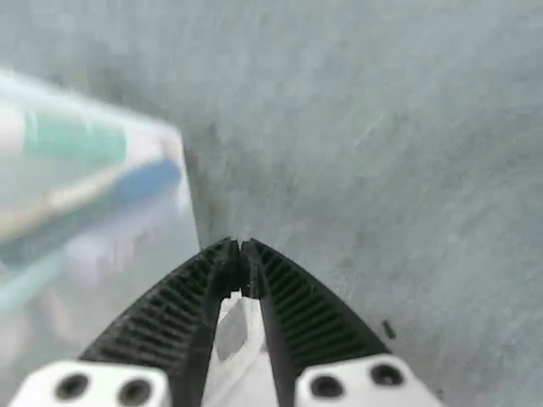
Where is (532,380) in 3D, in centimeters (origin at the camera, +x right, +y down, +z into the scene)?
(18.6, 12.8, 26.8)

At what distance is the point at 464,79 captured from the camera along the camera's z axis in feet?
0.75

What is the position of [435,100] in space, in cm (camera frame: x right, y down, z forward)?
(10.2, -5.9, 23.3)

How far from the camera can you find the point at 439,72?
0.23 m

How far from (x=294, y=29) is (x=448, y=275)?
7.28 inches

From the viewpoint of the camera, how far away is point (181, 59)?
23.4cm

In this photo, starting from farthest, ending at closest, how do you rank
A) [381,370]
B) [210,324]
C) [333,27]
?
[333,27] → [210,324] → [381,370]

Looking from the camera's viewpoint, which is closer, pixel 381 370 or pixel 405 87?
pixel 381 370

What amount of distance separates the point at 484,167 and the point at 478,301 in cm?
9.0

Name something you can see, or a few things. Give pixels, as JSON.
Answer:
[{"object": "pouch", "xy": [94, 255]}]

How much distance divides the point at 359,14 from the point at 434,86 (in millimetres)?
62

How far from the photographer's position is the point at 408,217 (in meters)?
0.25

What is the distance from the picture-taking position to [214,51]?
232 mm

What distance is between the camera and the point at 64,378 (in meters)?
0.07

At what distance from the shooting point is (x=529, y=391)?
0.886ft

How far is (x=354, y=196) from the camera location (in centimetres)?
24.8

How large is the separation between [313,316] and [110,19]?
21.8 centimetres

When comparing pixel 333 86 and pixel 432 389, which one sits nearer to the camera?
pixel 333 86
